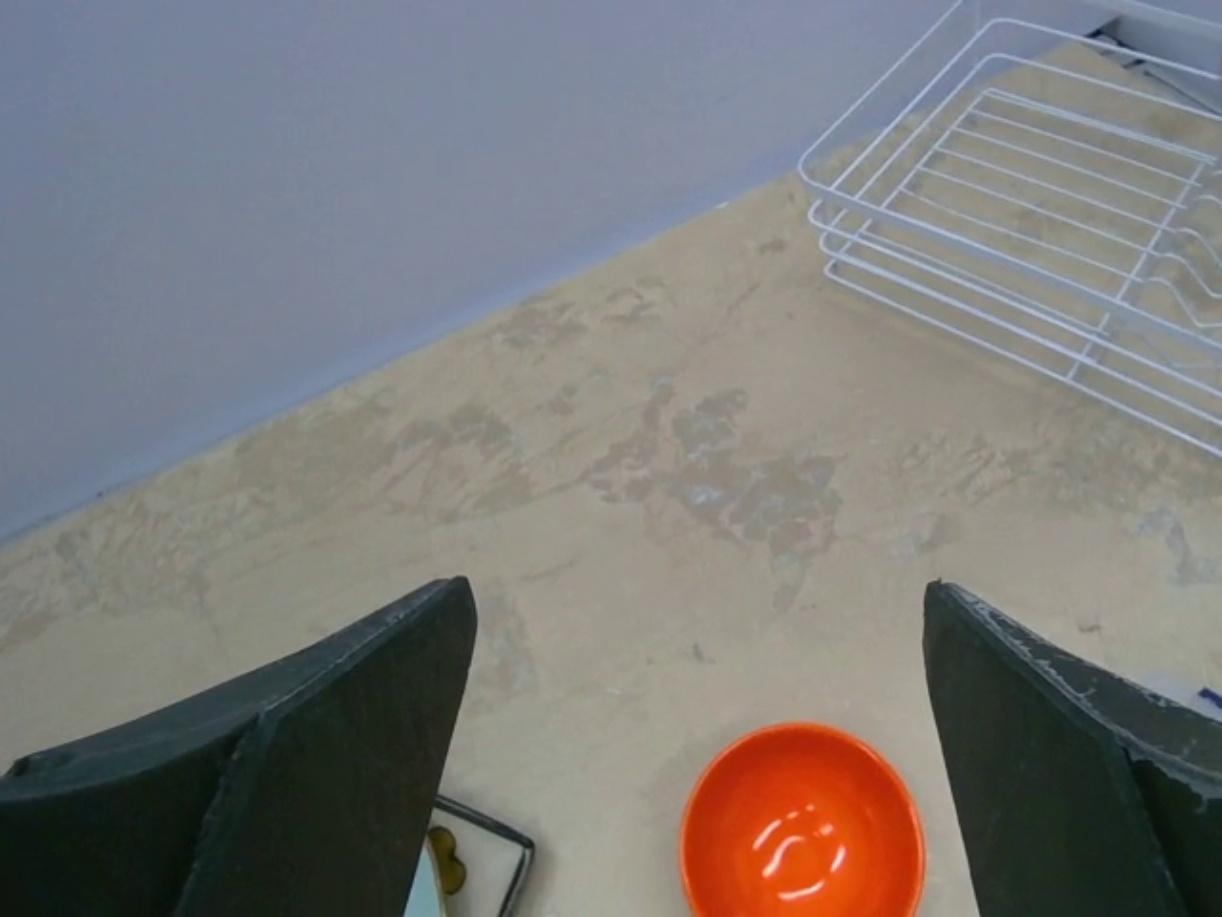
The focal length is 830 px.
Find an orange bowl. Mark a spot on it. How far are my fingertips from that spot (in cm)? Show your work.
Where the fingertips would meet: pixel (695, 599), depth ≈ 14.8 cm
Orange bowl: pixel (800, 830), depth ≈ 40.6 cm
Ahead = object depth − fingertip depth = 40.6 − 14.8 = 25.8 cm
Right of the fingertips ≈ 3.9 cm
Down from the fingertips ≈ 15.7 cm
Total distance = √(ahead² + right² + down²) = √(25.8² + 3.9² + 15.7²) = 30.5 cm
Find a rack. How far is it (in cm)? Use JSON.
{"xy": [1054, 209], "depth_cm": 66.8}
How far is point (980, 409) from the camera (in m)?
0.567
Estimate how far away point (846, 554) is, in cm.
51.4
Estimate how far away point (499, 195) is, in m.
0.600
